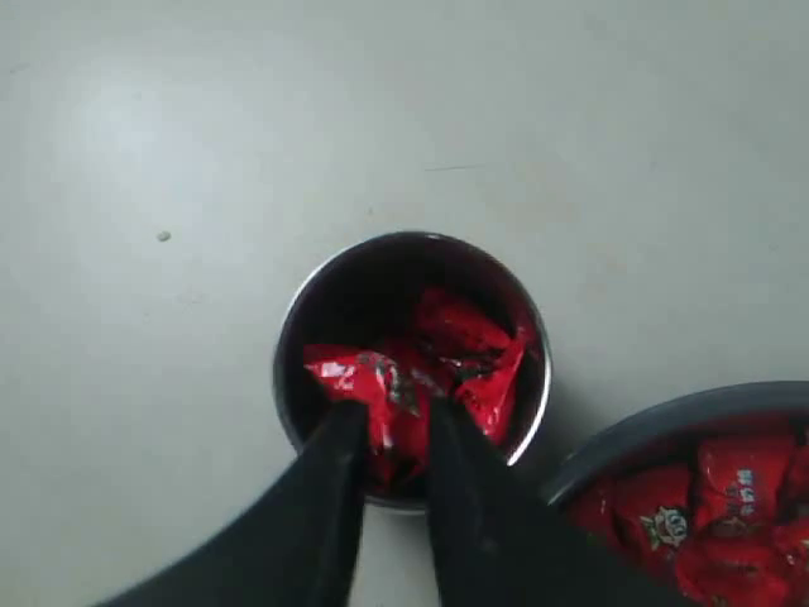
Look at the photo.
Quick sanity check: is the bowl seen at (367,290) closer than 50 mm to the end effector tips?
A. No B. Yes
A
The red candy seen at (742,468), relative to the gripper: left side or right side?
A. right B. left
A
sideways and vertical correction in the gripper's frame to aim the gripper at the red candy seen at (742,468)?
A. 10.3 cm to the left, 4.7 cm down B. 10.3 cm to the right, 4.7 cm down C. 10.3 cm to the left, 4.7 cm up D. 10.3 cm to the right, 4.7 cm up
B
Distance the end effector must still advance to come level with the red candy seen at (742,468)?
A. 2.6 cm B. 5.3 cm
B
